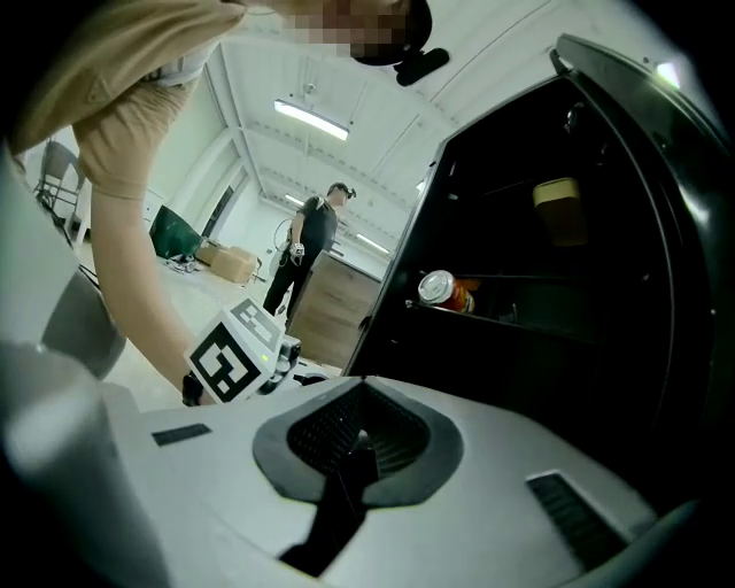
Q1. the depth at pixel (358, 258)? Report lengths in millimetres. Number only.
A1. 5078

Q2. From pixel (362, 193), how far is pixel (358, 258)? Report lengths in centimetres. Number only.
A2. 191.8

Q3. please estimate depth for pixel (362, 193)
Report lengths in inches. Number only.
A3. 143.8

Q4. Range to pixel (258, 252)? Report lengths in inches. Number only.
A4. 183.9

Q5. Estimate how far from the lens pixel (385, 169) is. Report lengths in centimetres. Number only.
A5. 268.6

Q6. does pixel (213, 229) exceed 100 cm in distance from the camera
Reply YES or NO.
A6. YES

